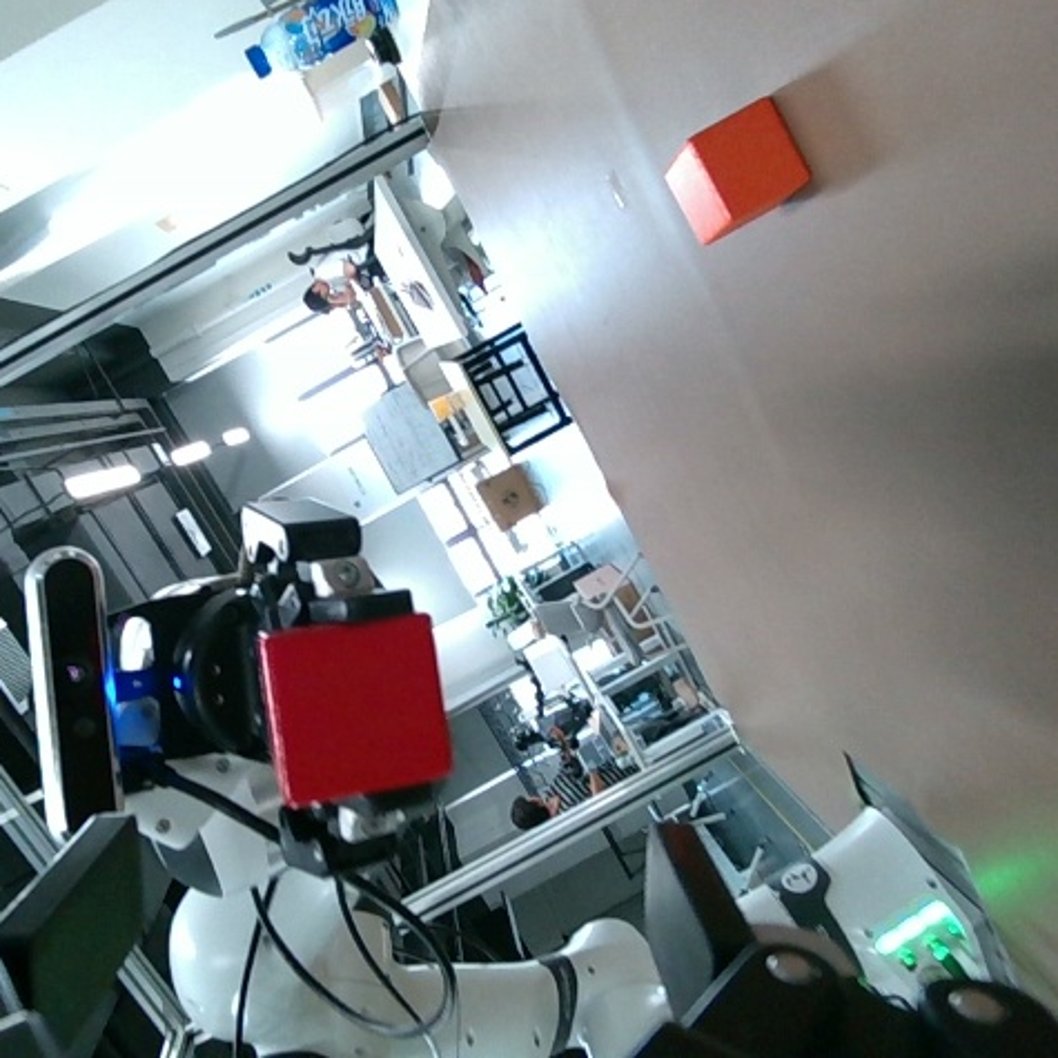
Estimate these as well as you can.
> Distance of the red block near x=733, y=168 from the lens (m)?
0.442 metres.
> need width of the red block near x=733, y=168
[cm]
6.7 centimetres.
